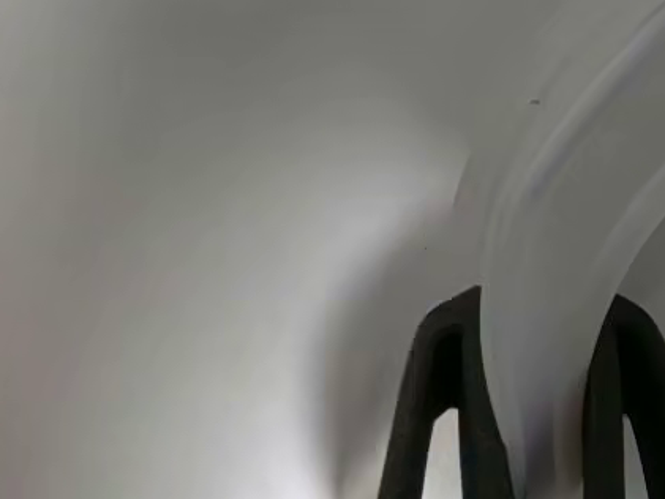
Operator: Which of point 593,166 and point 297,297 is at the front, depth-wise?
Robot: point 593,166
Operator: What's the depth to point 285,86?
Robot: approximately 27.0 cm
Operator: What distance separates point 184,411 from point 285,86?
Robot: approximately 8.7 cm
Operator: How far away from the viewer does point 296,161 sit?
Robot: approximately 27.0 cm
